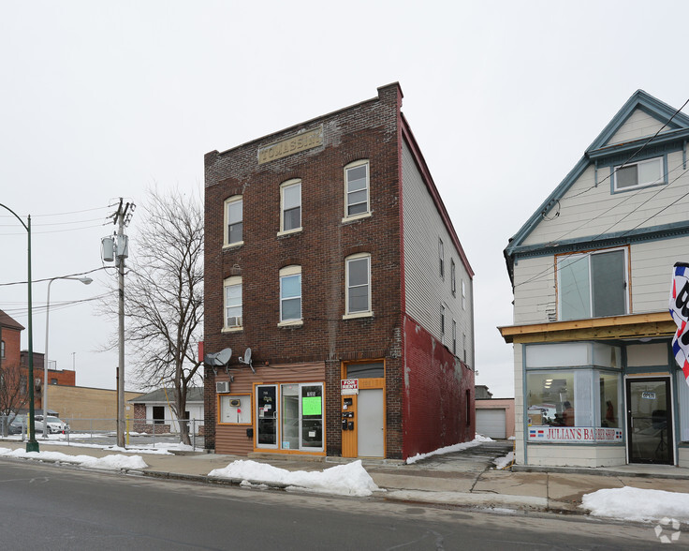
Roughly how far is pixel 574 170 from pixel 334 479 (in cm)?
1029

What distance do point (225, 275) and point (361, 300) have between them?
19.5ft

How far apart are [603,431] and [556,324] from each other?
2886 mm

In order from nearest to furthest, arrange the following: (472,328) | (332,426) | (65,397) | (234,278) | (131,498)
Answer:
1. (131,498)
2. (332,426)
3. (234,278)
4. (472,328)
5. (65,397)

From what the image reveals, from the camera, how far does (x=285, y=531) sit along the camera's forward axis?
27.7ft

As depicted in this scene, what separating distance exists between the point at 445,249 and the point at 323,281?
9.11 m

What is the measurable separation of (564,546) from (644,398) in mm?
9010

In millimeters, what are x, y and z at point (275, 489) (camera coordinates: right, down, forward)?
(-1549, 4814, 13273)

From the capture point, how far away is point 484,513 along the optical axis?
10.4 meters

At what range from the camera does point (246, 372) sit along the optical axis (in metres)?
20.5

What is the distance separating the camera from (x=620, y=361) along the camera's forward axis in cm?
1559

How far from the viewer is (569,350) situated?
15.4 metres

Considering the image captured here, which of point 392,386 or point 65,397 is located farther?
point 65,397

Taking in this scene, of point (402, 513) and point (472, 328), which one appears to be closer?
point (402, 513)

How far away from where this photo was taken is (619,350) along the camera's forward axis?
51.2 feet

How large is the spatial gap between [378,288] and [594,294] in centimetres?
605

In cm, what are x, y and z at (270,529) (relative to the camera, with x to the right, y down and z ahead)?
(-108, 369, 857)

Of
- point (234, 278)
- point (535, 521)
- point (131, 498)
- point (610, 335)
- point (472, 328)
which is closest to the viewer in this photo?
point (535, 521)

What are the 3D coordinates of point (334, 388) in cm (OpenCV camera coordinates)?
(-30, 349, 1825)

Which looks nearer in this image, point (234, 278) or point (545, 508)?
point (545, 508)

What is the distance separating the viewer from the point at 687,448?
46.8 feet

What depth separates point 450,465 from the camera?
16.9 meters

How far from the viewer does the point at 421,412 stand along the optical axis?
19234 mm
